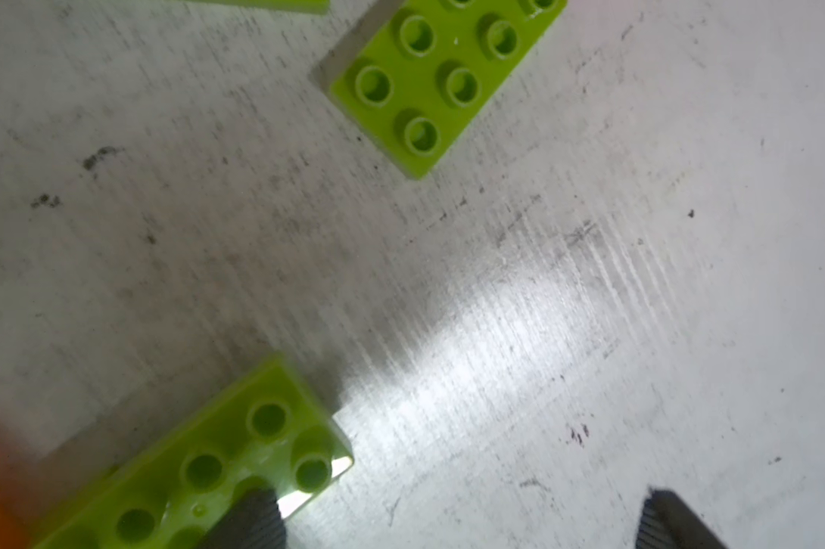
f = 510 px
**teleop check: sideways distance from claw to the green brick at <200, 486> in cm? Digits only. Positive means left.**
5.7

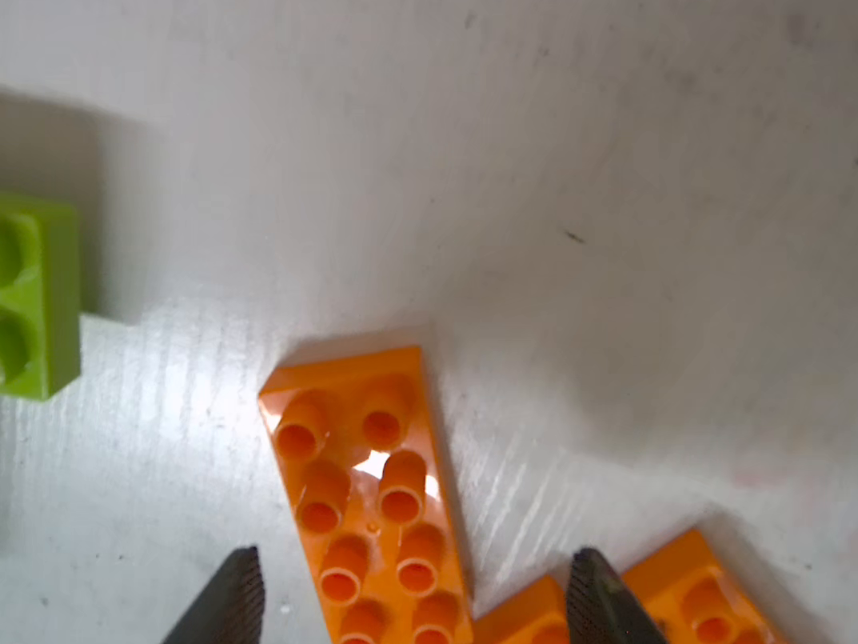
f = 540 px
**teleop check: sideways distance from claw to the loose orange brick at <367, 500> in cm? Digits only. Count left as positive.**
0.9

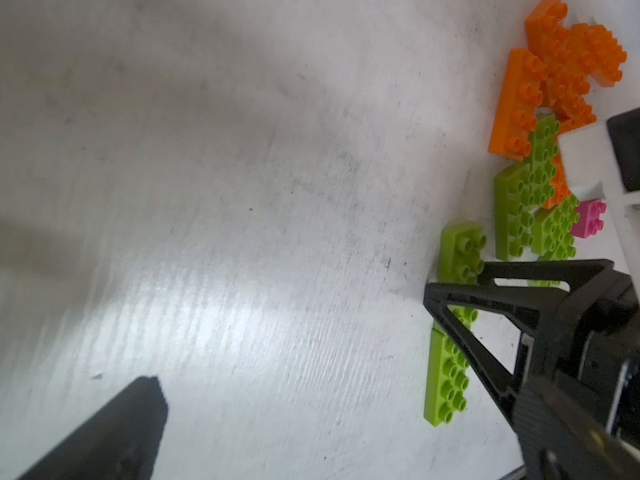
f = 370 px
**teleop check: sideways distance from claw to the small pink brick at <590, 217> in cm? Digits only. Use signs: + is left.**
-22.7

